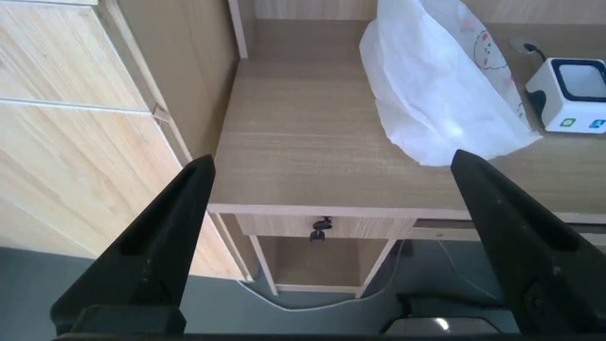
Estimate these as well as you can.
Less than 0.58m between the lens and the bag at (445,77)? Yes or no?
Yes
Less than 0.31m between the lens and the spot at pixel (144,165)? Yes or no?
No
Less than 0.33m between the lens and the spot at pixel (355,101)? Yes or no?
No
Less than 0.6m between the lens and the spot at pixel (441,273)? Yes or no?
No
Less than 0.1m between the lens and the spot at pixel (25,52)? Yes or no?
No
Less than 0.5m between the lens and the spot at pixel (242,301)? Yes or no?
No
